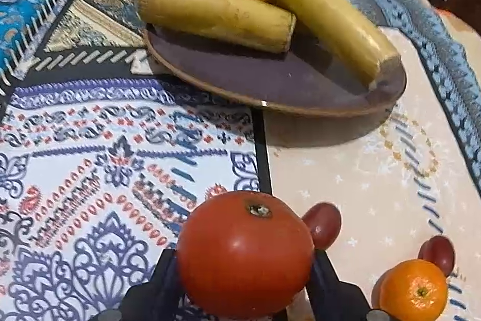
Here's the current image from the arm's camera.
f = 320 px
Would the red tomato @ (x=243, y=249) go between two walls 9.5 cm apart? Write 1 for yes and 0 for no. 1
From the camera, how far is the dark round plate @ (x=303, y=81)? 20.3 cm.
